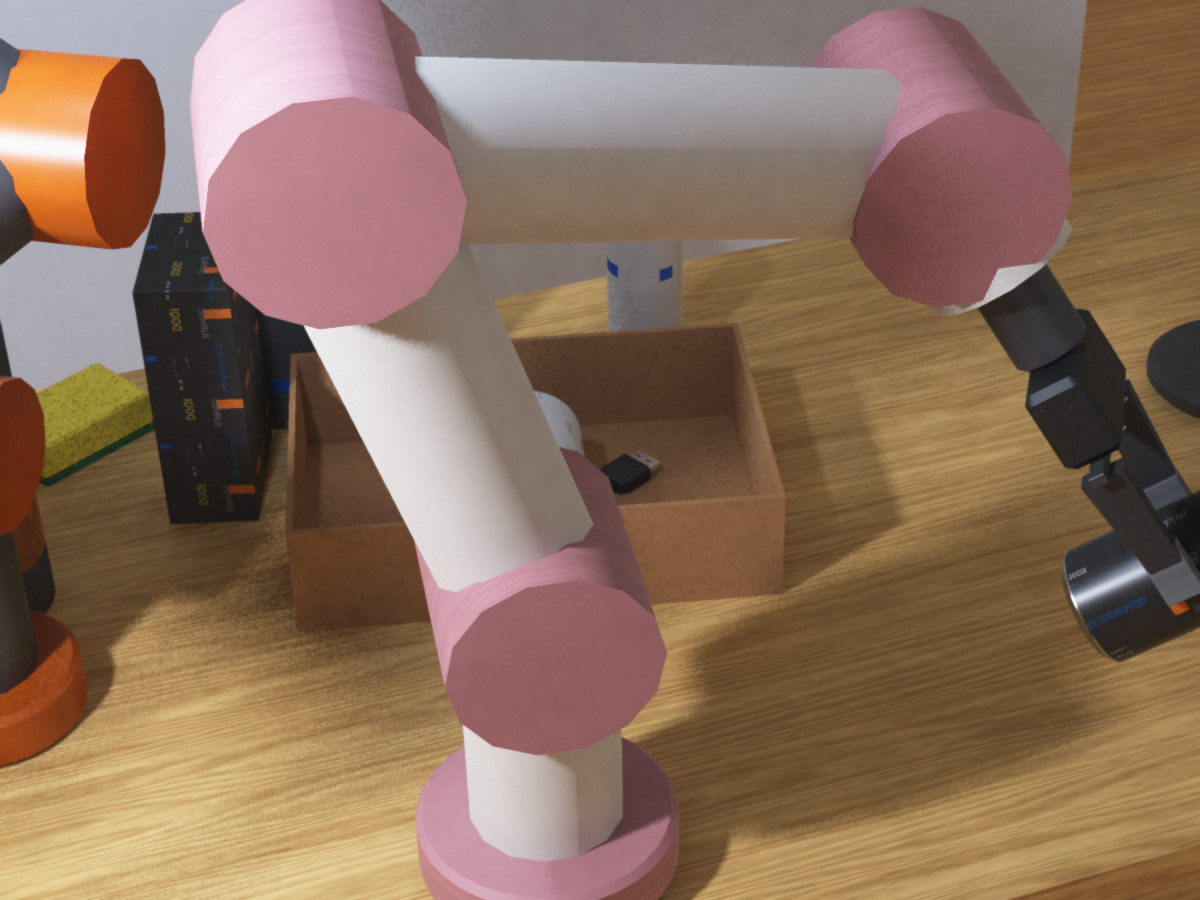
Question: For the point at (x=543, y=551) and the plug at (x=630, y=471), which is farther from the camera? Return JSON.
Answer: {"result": "plug at (x=630, y=471)"}

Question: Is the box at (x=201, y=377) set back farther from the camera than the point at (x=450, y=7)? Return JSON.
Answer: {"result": false}

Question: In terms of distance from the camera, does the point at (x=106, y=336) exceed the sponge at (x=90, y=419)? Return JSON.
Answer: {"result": true}

